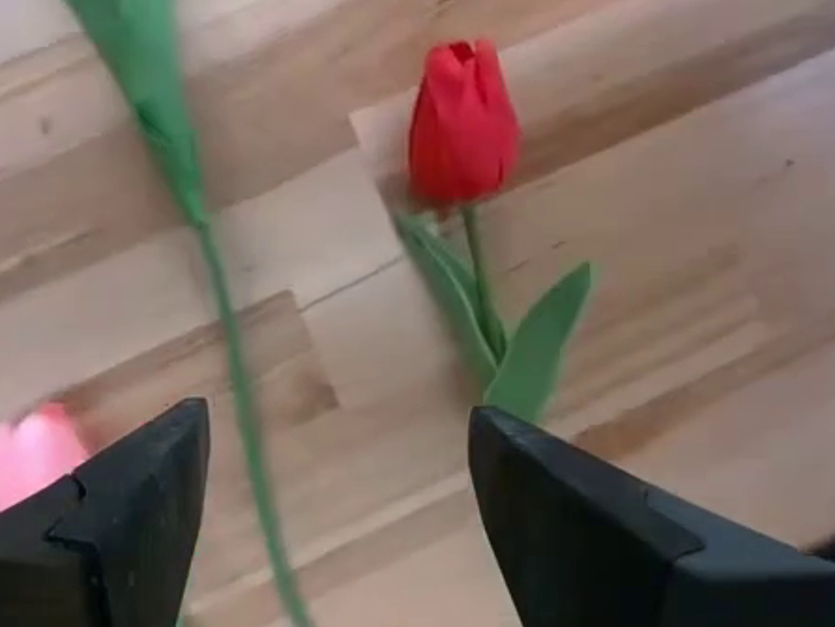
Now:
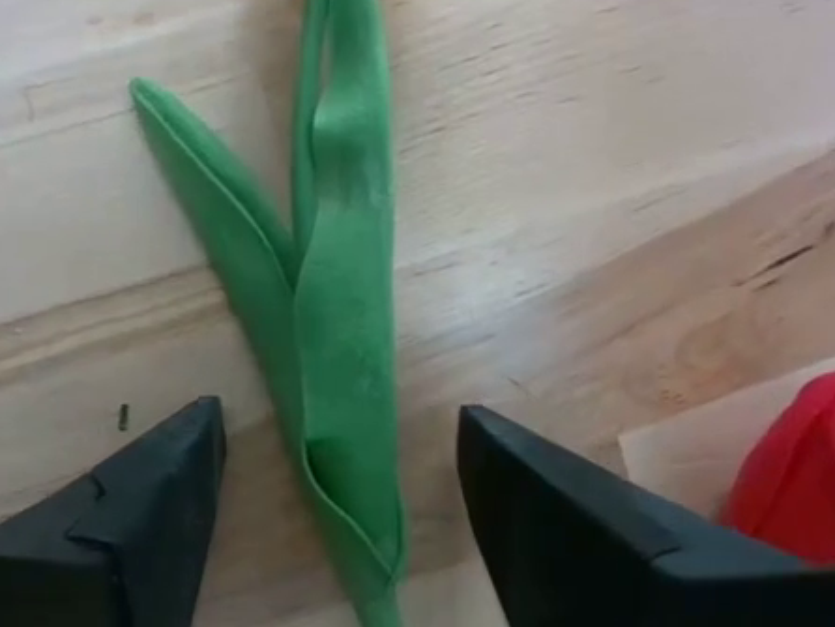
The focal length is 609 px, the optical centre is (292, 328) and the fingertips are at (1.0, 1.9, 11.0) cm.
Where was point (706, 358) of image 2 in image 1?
[404, 65]
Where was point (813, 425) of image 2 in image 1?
[425, 79]
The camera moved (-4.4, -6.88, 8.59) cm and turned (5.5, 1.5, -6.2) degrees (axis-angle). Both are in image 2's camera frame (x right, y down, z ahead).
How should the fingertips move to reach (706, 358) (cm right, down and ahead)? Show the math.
Same point in image 1: (404, 65)
Lens distortion: small
Corrected for the turn = (404, 65) rotated by (-5.5, -1.5, 6.2) degrees = (408, 145)
Shift in x = 408 - 706 = -298 px
Pixels from centre = 408 - 292 = 116 px
Depth = (focal length × move right - pixels from centre × move ahead) / shift = (609 × (-4.4) - 116 × 8.59) / (-298) = (-2679.6 - 996.44) / (-298) = -3676.04 / (-298) = 12.3 cm
Right of the camera = (x - centre x) × depth / focal length = (706 - 292) × 12.3 / 609 = 8.4 cm
Down from the camera = (y - centre y) × depth / focal length = (358 - 328) × 12.3 / 609 = 0.6 cm
Offset = (right, down, depth) - fingertips = (8.4, 0.6, 12.3) - (1.0, 1.9, 11.0) = (7.4, -1.3, 1.3) cm
Would closing now pinch that exact spot? no
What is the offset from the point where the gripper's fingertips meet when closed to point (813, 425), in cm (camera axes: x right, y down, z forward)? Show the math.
Same point in image 1: (425, 79)
Lens distortion: small
Corrected for the turn = (425, 79) rotated by (-5.5, -1.5, 6.2) degrees = (426, 160)
Shift in x = 426 - 813 = -387 px
Pixels from centre = 426 - 292 = 134 px
Depth = (focal length × move right - pixels from centre × move ahead) / shift = (609 × (-4.4) - 134 × 8.59) / (-387) = (-2679.6 - 1151.06) / (-387) = -3830.66 / (-387) = 9.9 cm
Right of the camera = (x - centre x) × depth / focal length = (813 - 292) × 9.9 / 609 = 8.5 cm
Down from the camera = (y - centre y) × depth / focal length = (425 - 328) × 9.9 / 609 = 1.6 cm
Offset = (right, down, depth) - fingertips = (8.5, 1.6, 9.9) - (1.0, 1.9, 11.0) = (7.5, -0.3, -1.1) cm
Would closing now pinch that exact spot? no
